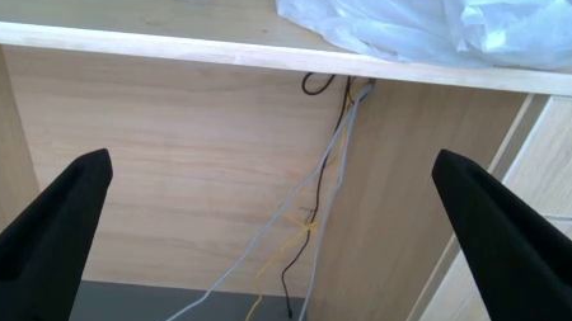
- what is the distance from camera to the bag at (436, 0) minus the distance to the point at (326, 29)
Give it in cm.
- About -5.9 centimetres.
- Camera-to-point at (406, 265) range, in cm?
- Approximately 57.9 centimetres.
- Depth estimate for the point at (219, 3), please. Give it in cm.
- Roughly 41.7 centimetres.
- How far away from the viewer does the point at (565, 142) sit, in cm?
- Depth: 40.4 centimetres.
